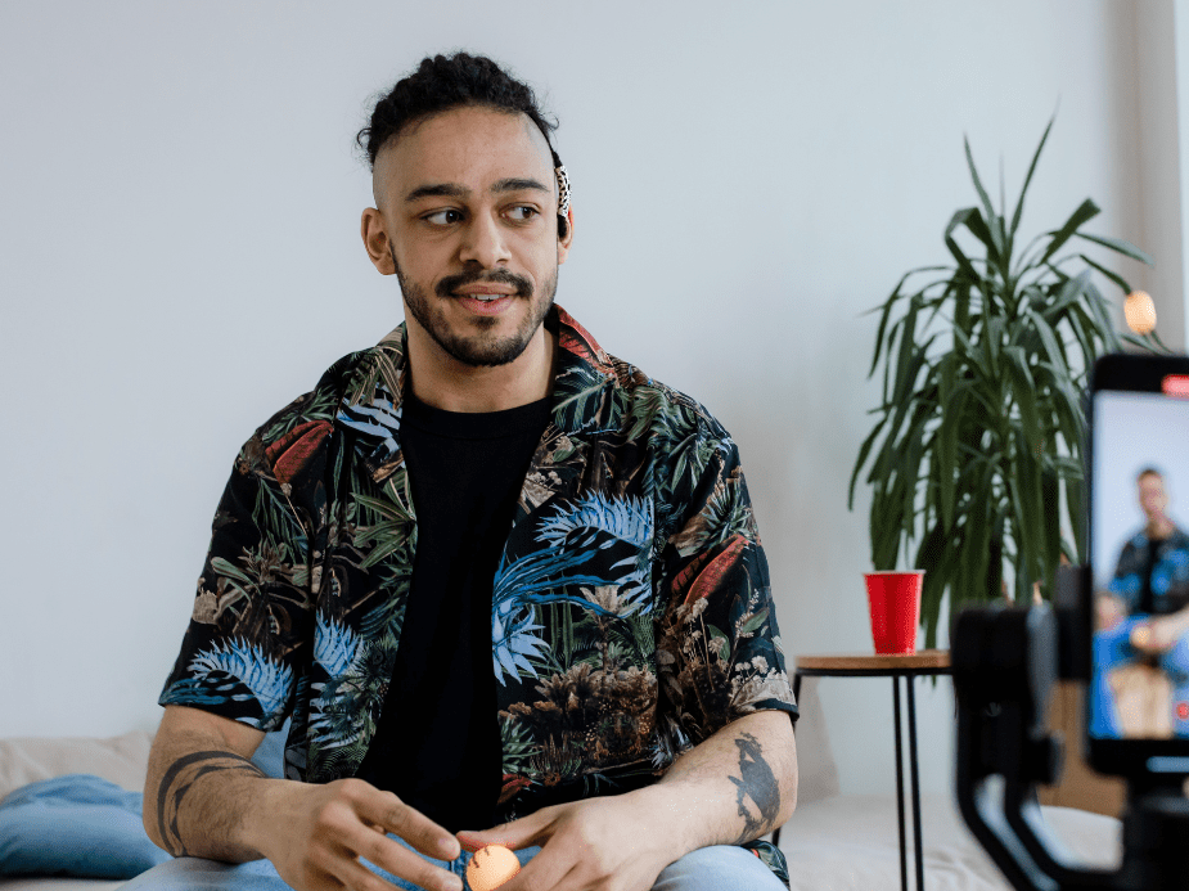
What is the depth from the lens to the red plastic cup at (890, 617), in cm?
199.6
